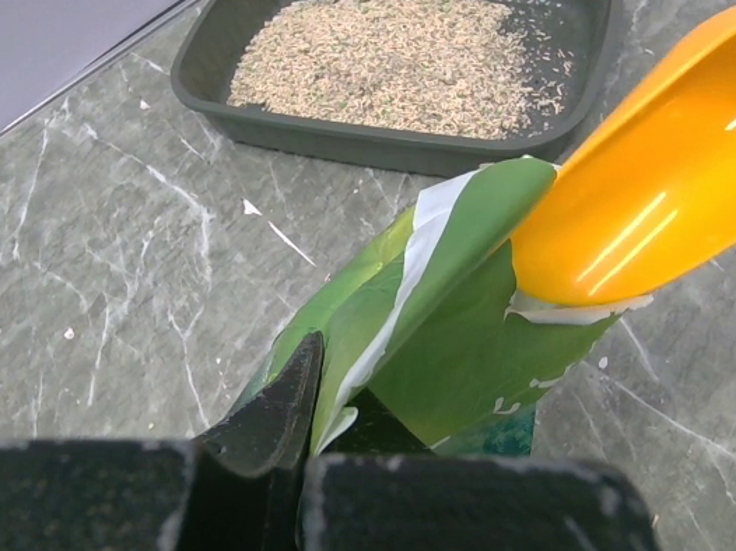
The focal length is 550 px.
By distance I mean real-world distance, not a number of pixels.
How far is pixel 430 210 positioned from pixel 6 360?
0.44 meters

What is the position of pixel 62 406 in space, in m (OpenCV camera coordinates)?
(-0.230, 0.098, 0.401)

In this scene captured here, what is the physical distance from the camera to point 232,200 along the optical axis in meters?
0.47

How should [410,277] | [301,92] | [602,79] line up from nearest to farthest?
[410,277] → [602,79] → [301,92]

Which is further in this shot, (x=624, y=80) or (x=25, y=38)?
(x=25, y=38)

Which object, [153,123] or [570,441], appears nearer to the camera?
[570,441]

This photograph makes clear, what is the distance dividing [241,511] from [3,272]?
533 mm

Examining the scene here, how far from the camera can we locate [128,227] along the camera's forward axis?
0.48 metres

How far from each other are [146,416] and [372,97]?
0.32 metres

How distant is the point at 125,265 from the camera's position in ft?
1.50

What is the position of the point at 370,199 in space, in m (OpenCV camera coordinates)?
(0.001, -0.062, 0.448)

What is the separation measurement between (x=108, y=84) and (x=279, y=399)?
1.953 ft

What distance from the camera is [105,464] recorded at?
33mm

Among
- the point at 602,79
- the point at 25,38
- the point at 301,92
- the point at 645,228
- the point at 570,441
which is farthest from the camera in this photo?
the point at 25,38

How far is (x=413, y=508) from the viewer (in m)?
0.03

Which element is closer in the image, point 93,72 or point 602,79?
point 602,79

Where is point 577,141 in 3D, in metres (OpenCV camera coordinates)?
(0.166, -0.106, 0.442)

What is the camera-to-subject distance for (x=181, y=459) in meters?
0.04

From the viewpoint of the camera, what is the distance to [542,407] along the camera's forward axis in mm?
345

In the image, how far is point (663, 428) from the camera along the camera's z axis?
329mm

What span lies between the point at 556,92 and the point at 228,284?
0.31 m

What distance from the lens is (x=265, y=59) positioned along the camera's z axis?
54.2cm

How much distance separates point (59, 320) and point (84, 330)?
2.8cm
